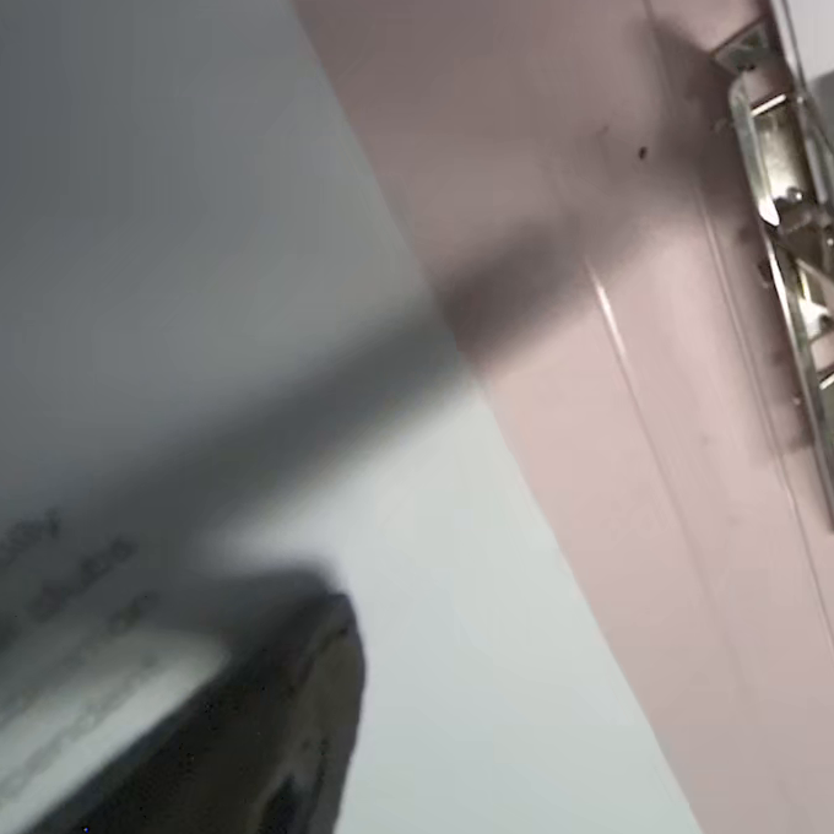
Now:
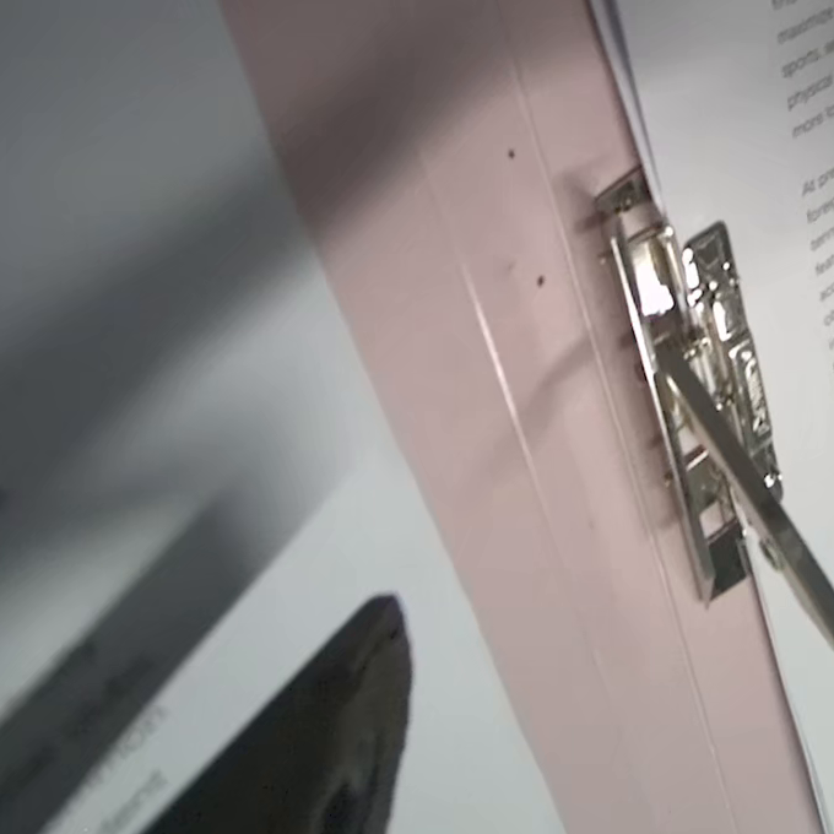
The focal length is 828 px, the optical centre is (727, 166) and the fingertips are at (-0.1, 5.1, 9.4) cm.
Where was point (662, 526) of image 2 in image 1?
[791, 448]
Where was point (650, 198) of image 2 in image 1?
[781, 55]
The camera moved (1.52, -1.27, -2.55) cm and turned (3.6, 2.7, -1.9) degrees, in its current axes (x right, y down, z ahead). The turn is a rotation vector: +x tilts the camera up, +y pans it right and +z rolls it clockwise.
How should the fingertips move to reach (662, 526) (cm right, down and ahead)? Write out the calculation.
Same point in image 1: (791, 448)
Lens distortion: small
Corrected for the turn = (791, 448) rotated by (-3.6, -2.7, 1.9) degrees = (742, 508)
Disparity in x = 742 - 662 = 80 px
Pixels from centre = 742 - 727 = 15 px
Depth = (focal length * move right - pixels from centre * move ahead) / disparity = (828 * 1.52 - 15 * (-2.55)) / 80 = (1258.56 - (-38.25)) / 80 = 1296.81 / 80 = 16.2 cm
Right of the camera ≈ -1.3 cm
Down from the camera ≈ 6.6 cm
Offset = (right, down, depth) - fingertips = (-1.3, 6.6, 16.2) - (-0.1, 5.1, 9.4) = (-1.2, 1.5, 6.8) cm
Would the fingertips close on that exact spot? no
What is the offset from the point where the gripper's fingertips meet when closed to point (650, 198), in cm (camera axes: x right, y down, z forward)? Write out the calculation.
Same point in image 1: (781, 55)
Lens distortion: small, but non-square pixels can throw off triangulation
Depth ≈ 14.7 cm
Right of the camera = (x - centre x) * depth / focal length = (650 - 727) * 14.7 / 828 = -1.4 cm
Down from the camera = (y - centre y) * depth / focal length = (198 - 166) * 14.7 / 828 = 0.6 cm
Offset = (right, down, depth) - fingertips = (-1.4, 0.6, 14.7) - (-0.1, 5.1, 9.4) = (-1.3, -4.5, 5.3) cm
Would the fingertips close on that exact spot? no
